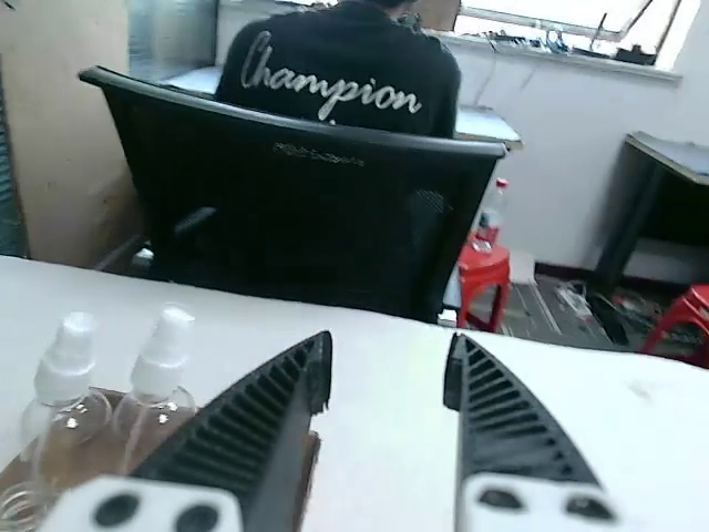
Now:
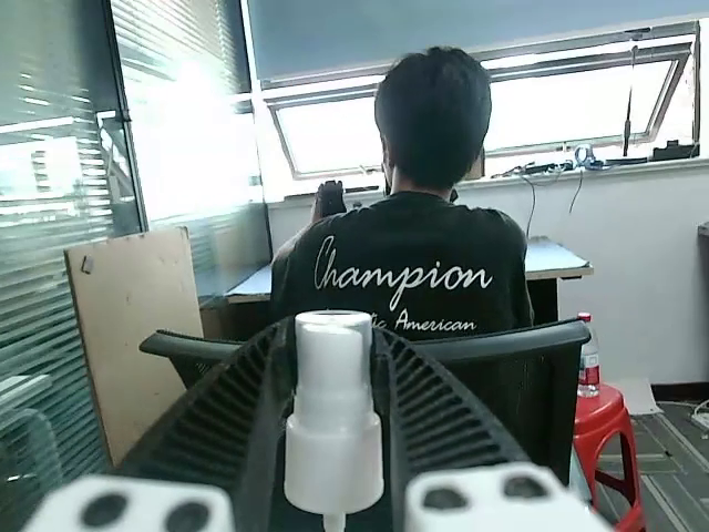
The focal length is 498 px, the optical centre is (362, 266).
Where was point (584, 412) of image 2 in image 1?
[472, 261]
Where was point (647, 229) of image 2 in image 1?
[583, 125]
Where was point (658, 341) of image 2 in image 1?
[554, 230]
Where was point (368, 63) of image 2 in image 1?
out of view
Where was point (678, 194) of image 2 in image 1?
[622, 98]
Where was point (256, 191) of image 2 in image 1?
out of view
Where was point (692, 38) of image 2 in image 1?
out of view
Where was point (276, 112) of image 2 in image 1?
out of view
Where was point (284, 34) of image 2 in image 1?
out of view
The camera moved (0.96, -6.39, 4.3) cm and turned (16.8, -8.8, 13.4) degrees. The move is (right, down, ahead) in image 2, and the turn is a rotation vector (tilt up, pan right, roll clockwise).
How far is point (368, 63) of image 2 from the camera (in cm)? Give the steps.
Match in image 1: out of view, so can't triangulate
Estimated depth: about 205.7 cm
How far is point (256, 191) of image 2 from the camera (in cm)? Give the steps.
Match in image 1: out of view, so can't triangulate
Estimated depth: about 194.9 cm
